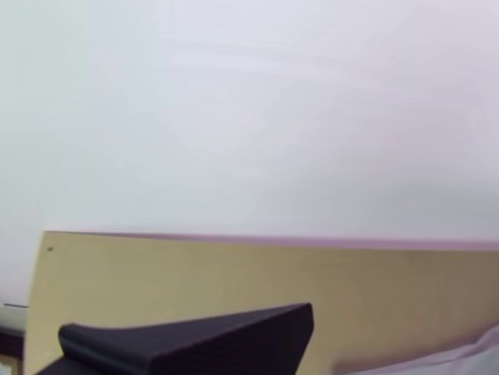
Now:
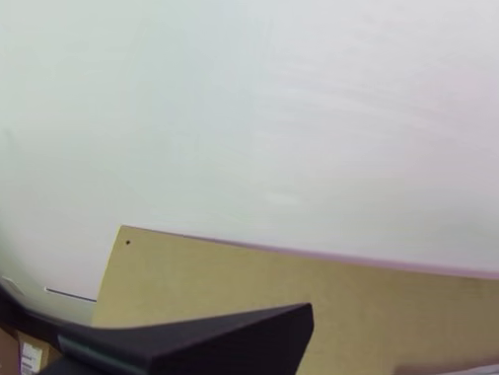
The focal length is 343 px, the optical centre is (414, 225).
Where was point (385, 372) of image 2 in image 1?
[321, 370]
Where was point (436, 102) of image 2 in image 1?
[345, 50]
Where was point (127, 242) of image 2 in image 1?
[50, 248]
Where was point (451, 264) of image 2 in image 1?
[395, 238]
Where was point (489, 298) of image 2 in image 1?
[443, 273]
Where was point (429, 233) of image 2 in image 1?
[363, 205]
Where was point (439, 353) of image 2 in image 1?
[384, 341]
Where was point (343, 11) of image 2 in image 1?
out of view
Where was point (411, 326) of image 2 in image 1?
[351, 312]
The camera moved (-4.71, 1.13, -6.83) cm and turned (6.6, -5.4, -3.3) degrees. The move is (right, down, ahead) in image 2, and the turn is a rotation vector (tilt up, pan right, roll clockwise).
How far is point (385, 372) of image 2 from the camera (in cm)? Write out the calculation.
In image 1: (321, 370)
Lens distortion: too large to triangulate
Depth by eye ≈ 43.8 cm
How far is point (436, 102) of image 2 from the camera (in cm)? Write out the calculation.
In image 1: (345, 50)
Lens distortion: too large to triangulate
Depth by eye ≈ 33.7 cm
